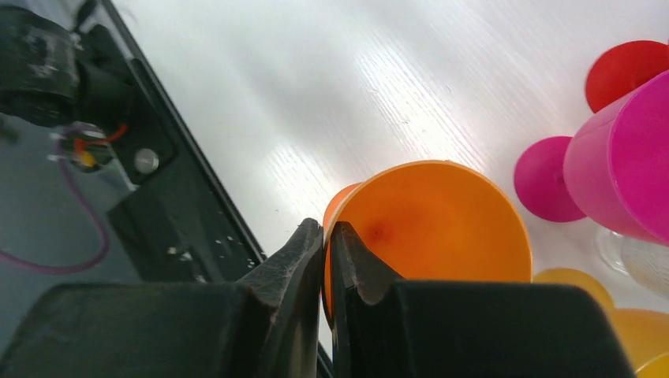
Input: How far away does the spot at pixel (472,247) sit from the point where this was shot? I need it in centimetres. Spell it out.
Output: fifteen centimetres
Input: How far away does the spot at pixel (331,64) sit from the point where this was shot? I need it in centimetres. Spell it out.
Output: thirty-five centimetres
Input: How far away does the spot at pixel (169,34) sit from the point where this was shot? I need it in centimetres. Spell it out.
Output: thirty-nine centimetres
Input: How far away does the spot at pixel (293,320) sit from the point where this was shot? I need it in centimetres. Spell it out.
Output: seven centimetres
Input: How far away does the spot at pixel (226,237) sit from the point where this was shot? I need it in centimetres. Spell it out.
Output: thirty-seven centimetres
